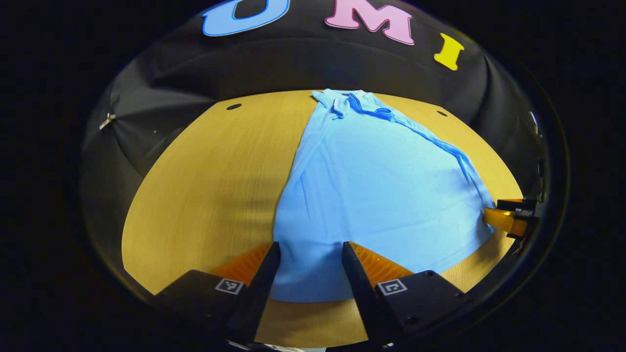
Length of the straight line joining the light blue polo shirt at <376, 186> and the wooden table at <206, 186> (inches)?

9.5 in

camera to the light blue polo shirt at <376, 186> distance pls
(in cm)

19.2 cm

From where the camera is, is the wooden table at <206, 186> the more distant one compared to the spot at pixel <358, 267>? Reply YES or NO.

YES

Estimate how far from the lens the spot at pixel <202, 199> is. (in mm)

177 mm

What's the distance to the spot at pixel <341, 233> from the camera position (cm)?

15.1 cm

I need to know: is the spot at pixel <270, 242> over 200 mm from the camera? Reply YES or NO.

NO

